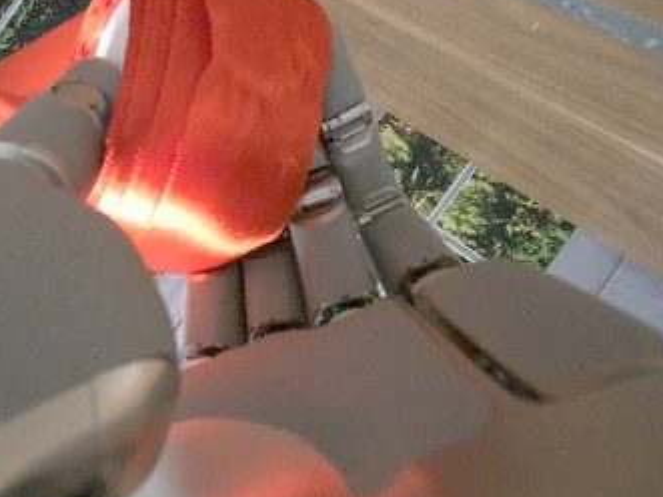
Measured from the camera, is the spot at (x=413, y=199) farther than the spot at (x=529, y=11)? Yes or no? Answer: yes
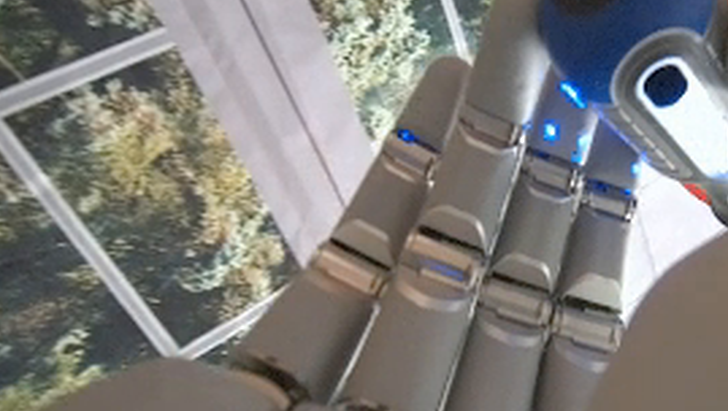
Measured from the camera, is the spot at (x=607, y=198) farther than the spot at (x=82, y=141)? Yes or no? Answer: no
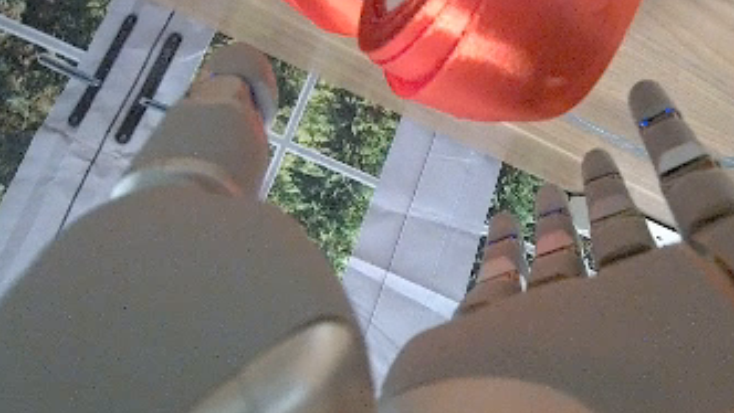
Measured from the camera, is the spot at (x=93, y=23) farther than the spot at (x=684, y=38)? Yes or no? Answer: yes
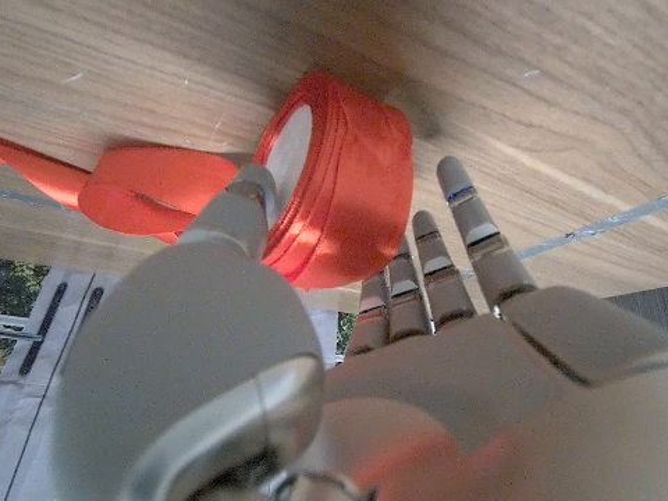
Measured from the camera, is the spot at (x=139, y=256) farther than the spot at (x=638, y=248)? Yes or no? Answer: yes
